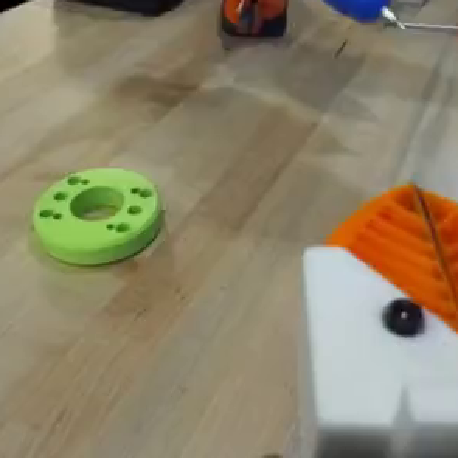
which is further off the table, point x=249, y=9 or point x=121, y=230 point x=249, y=9
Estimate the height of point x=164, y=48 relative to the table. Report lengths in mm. 0 mm
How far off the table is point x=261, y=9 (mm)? 41 mm
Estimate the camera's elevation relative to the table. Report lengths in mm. 286 mm
